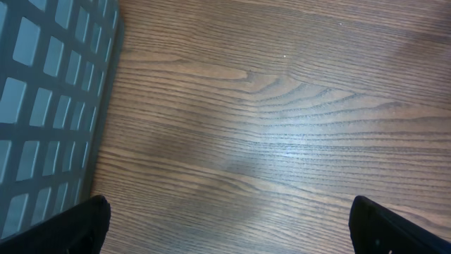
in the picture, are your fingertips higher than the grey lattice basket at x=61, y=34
no
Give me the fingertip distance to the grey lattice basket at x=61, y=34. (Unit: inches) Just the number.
6.6
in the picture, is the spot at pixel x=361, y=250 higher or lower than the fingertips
lower
